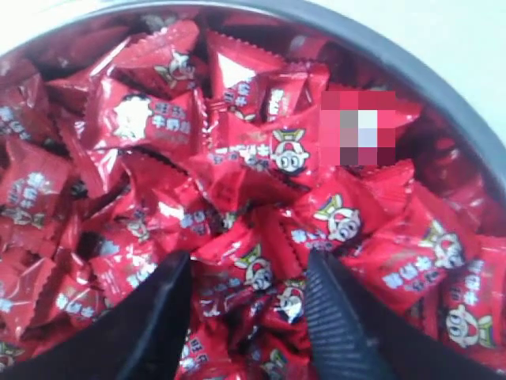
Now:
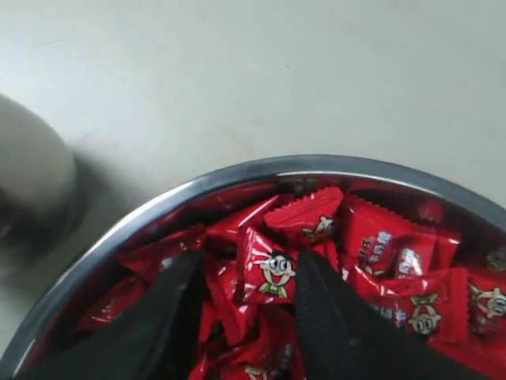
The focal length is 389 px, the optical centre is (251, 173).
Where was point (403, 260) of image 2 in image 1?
[273, 101]
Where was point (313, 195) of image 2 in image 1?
[165, 29]
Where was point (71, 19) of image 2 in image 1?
out of view
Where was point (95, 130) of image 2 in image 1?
out of view
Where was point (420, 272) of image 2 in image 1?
[288, 109]
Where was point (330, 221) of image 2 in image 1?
[185, 58]
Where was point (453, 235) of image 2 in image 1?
[321, 67]
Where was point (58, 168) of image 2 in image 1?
out of view
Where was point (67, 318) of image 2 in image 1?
out of view
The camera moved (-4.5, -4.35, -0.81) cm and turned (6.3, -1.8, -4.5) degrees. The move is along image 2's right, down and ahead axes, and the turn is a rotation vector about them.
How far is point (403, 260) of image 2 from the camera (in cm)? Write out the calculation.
In image 1: (273, 101)
Lens distortion: small
Without the rotation = (273, 101) rotated by (-6.3, 1.8, 4.5) degrees = (289, 147)
Shift in x = 289 - 403 = -114 px
Pixels from centre = 289 - 251 = 38 px
Depth = (focal length * move right - pixels from centre * move ahead) / shift = (389 * (-4.5) - 38 * (-0.81)) / (-114) = (-1750.5 - (-30.78)) / (-114) = -1719.72 / (-114) = 15.1 cm
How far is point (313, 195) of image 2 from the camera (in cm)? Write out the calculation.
In image 1: (165, 29)
Lens distortion: small
Without the rotation = (165, 29) rotated by (-6.3, 1.8, 4.5) degrees = (190, 71)
Shift in y = 71 - 195 = -124 px
Pixels from centre = 71 - 173 = -102 px
Depth = (focal length * move down - pixels from centre * move ahead) / shift = (389 * (-4.35) - (-102) * (-0.81)) / (-124) = (-1692.15 - 82.62) / (-124) = -1774.77 / (-124) = 14.3 cm
